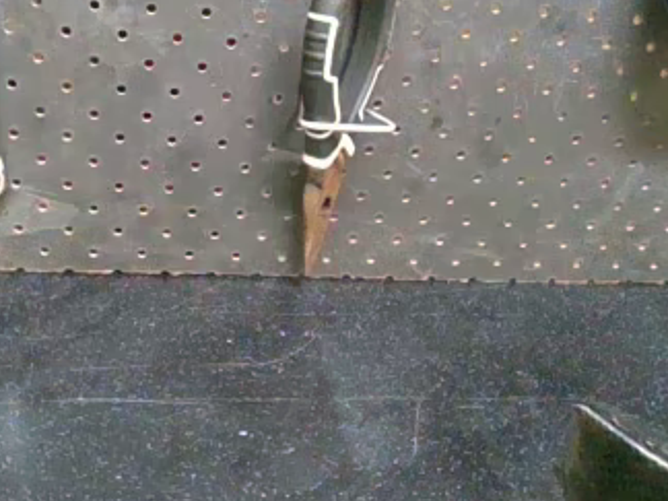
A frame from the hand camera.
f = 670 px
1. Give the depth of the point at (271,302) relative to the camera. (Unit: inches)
14.3 inches.
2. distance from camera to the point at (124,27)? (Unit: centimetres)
29.4 centimetres.
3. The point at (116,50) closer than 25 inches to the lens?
Yes.
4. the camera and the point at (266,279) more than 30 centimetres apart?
Yes.
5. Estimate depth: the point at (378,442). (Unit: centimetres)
30.0 centimetres.
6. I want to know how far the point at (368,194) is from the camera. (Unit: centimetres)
37.0 centimetres.
